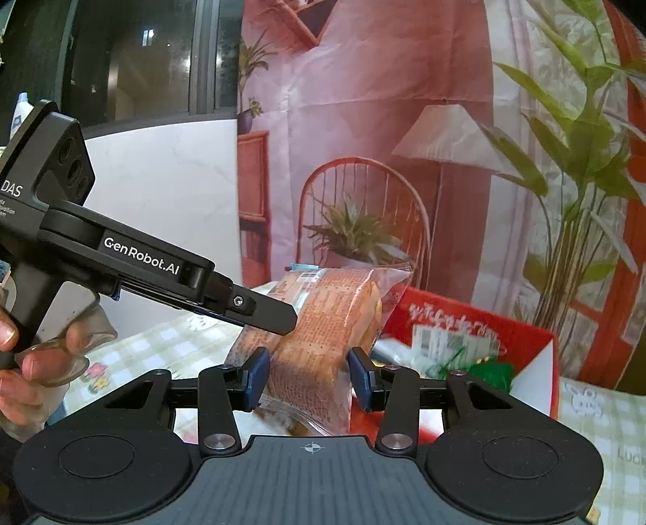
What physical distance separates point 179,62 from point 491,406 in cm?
156.6

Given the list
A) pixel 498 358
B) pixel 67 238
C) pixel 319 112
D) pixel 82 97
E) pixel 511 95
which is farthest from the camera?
pixel 82 97

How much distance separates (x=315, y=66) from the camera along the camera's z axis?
669mm

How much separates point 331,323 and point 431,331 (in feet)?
0.994

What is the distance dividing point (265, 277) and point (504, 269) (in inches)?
31.39

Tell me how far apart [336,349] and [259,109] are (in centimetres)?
96.4

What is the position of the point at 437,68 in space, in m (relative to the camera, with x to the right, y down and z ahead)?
(0.263, -0.437, 0.460)

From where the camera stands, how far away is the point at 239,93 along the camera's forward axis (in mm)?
925

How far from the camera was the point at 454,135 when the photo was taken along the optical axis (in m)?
0.492

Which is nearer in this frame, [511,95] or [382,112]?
[511,95]

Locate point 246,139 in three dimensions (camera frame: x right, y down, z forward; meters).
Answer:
(-0.219, -0.501, 0.958)

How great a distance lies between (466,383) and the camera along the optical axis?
7.8cm

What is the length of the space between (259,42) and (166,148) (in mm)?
553

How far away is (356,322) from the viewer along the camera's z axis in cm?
15.3

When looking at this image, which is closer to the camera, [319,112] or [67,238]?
[67,238]

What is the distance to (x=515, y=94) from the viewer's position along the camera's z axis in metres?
0.369

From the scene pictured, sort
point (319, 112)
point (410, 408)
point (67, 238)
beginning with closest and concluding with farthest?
point (410, 408) < point (67, 238) < point (319, 112)

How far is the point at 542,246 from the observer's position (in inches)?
16.80

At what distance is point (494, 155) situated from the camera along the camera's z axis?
0.447m

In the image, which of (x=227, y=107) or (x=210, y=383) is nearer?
(x=210, y=383)

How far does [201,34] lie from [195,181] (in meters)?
0.773

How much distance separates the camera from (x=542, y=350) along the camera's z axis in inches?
11.47

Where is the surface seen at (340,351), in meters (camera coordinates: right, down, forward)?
(0.016, 0.033, 0.142)
